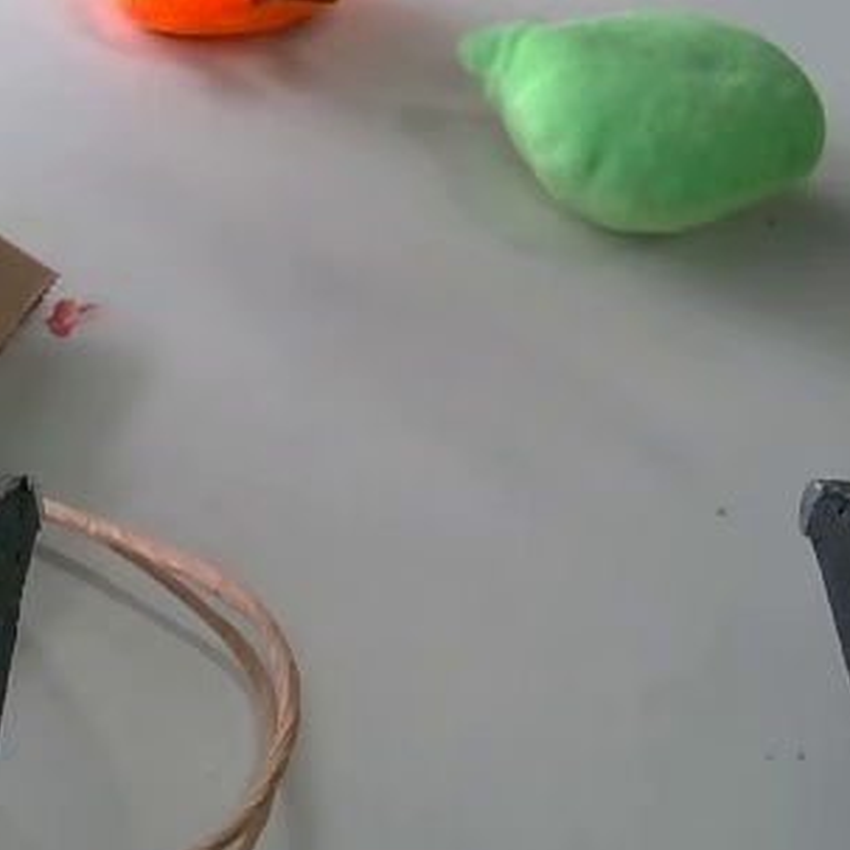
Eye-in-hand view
- Is the green toy lost if only the right half of the frame is kept?
A. no
B. yes
- A
- With col = int(2 * x / width), which index would the green toy get, column 0 or column 1?
A. column 1
B. column 0
- A
